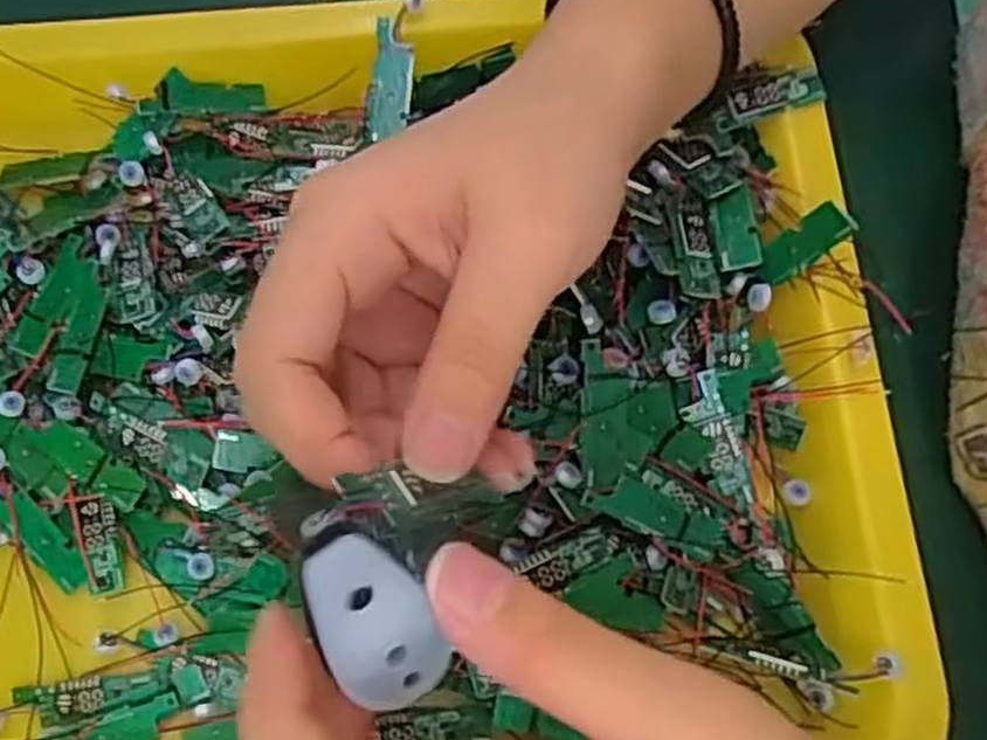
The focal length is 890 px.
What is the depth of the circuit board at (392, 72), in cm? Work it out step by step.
Opposite edges: (391, 17), (376, 143)
Real size ≈ 4.1 cm
Size in pixels = √((391 − 376)² + (143 − 17)²) = 127 px
Depth = focal length × real size / size in pixels = 890 × 4.1 / 127 = 28.7 cm
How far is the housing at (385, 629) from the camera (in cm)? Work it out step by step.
Opposite edges: (326, 526), (409, 707)
Real size ≈ 3.6 cm
Size in pixels = √((409 − 326)² + (707 − 526)²) = 199 px
Depth = focal length × real size / size in pixels = 890 × 3.6 / 199 = 16.1 cm
